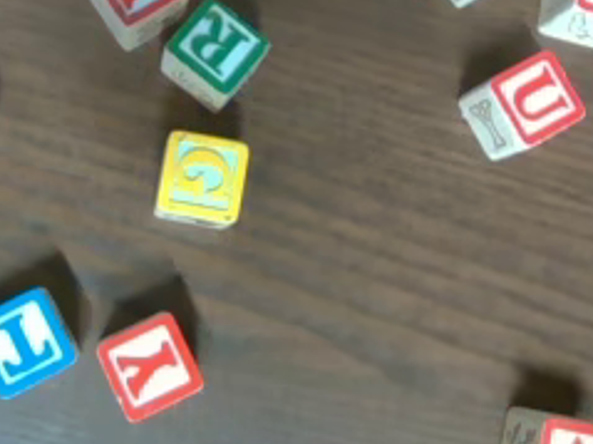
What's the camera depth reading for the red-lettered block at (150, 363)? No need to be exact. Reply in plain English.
The distance between the lens and the red-lettered block at (150, 363) is 29 centimetres.
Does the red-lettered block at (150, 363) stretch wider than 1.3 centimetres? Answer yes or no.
Yes.
